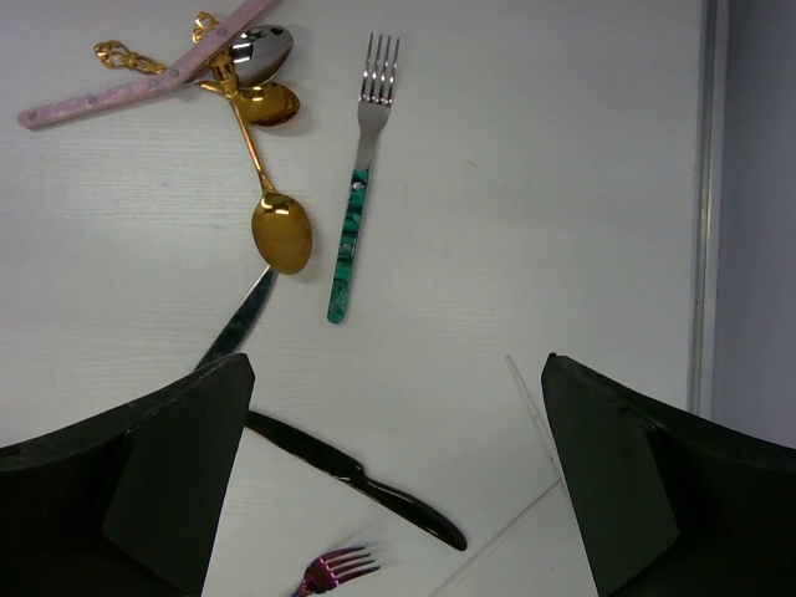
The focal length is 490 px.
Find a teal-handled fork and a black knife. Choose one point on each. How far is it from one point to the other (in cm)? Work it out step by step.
Teal-handled fork: pixel (379, 65), depth ≈ 37.1 cm
Black knife: pixel (327, 459), depth ≈ 37.0 cm
Gap across the image ≈ 30.1 cm
Depth gap = 37.1 − 37.0 = 0.1 cm
Straight-line distance = √(gap across the image² + depth gap²) = √(30.1² + 0.1²) = 30.1 cm
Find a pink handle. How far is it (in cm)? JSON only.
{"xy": [133, 92], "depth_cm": 35.9}
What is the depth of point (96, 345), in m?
0.36
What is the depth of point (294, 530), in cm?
37.1
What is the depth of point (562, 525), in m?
0.38
